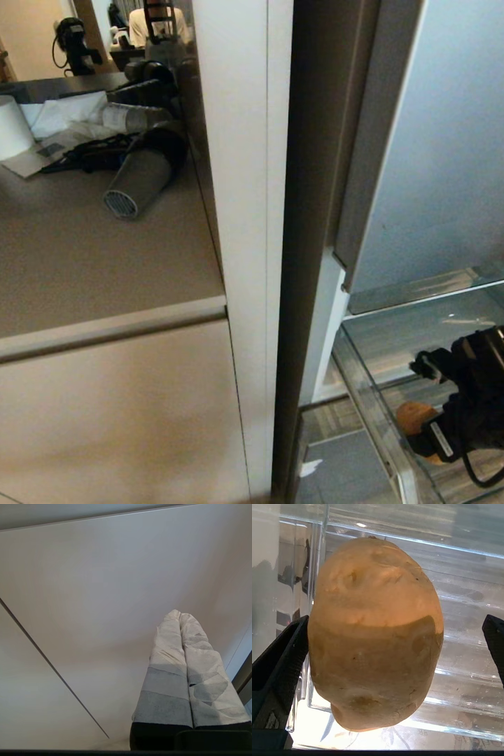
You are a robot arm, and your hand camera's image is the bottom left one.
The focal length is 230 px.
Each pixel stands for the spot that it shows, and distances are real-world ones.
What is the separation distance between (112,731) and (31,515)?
0.837 metres

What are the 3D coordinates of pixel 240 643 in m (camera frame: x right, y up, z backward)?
(0.293, -0.034, -0.549)

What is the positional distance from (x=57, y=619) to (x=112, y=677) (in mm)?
233

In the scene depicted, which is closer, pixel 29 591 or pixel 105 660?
pixel 29 591

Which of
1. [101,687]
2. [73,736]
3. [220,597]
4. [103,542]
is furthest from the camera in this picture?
[73,736]

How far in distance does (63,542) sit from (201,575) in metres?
0.195

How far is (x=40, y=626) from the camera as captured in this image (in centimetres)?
35.8

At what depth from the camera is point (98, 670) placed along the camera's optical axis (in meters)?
0.493

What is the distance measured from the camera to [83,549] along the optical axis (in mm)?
271

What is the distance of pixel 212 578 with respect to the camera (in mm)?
343

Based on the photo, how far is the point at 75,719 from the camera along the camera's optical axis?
0.711 meters

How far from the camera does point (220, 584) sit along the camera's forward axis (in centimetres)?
35.6

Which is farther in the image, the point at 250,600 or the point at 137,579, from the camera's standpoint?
the point at 250,600

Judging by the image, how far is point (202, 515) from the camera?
258 millimetres

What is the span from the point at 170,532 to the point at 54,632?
0.747ft

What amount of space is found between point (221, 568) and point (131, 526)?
0.517ft

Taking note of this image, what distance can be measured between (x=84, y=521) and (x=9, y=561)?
0.094 meters

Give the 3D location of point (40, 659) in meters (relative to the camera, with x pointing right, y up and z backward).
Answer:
(-0.146, -0.051, -0.422)

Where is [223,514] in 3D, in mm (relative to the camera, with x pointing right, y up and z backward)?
(118, 139, -262)

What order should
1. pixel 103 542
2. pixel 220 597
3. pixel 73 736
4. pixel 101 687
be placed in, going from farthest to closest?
pixel 73 736 > pixel 101 687 > pixel 220 597 > pixel 103 542

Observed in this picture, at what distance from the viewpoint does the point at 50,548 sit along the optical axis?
0.868ft

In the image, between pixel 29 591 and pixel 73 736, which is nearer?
pixel 29 591

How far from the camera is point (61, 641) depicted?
39.3 centimetres
